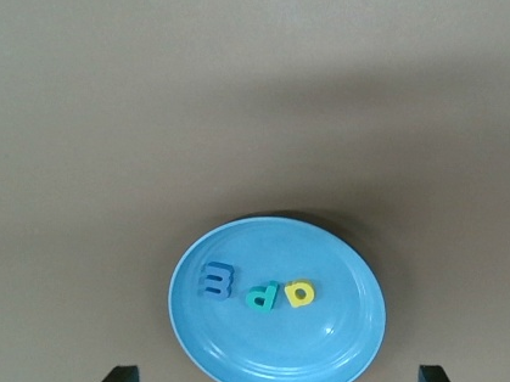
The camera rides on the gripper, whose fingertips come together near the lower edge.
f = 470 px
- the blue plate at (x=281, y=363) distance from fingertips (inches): 12.4
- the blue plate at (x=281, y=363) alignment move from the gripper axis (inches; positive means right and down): -0.7, 5.0
